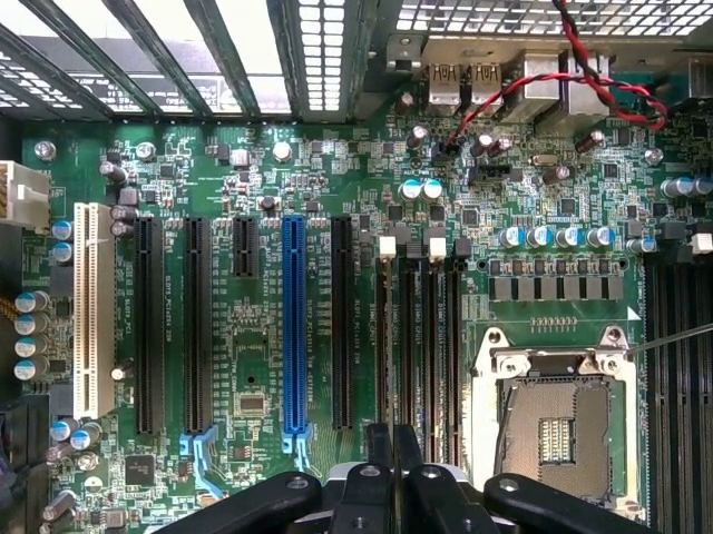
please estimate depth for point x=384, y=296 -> about 19.3 cm
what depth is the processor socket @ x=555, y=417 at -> about 19.6 cm
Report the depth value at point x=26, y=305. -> about 17.6 cm
